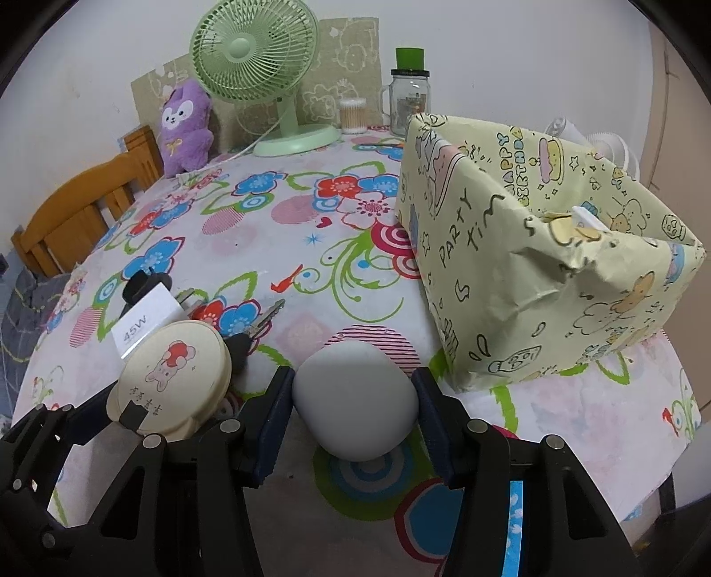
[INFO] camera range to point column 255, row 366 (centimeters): 14.8
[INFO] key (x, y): column 262, row 324
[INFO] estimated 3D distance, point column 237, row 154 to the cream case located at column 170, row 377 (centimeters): 53.2
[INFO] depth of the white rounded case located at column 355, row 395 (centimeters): 10.3
